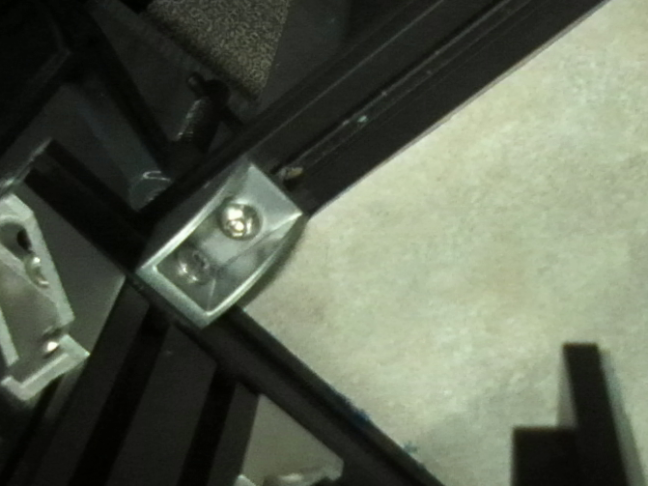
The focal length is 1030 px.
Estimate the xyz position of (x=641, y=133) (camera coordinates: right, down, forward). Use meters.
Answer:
(0.067, -0.023, 0.215)

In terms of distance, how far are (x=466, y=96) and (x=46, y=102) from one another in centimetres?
15.4

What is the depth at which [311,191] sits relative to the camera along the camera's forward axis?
0.232 m

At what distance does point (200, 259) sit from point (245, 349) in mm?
24

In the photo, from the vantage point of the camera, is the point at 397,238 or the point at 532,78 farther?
the point at 397,238

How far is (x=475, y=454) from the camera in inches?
10.57

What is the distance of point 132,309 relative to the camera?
0.724 ft

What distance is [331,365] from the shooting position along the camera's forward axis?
257mm

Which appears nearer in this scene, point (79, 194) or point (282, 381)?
point (79, 194)

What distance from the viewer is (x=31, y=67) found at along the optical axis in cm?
32.4

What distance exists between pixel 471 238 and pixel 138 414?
82 millimetres

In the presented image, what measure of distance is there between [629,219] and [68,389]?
123 mm

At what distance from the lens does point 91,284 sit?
0.216 meters

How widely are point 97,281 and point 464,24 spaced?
9.0 centimetres

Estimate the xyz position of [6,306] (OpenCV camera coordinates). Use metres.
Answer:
(-0.062, 0.013, 0.217)

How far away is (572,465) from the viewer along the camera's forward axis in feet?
0.398

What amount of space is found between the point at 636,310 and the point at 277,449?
90 mm

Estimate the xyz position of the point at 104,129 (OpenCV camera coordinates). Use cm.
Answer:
(-7.1, -3.6, 36.2)

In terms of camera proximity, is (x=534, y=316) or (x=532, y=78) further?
(x=534, y=316)

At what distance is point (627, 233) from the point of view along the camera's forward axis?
0.228m

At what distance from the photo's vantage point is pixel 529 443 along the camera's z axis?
13.2 centimetres
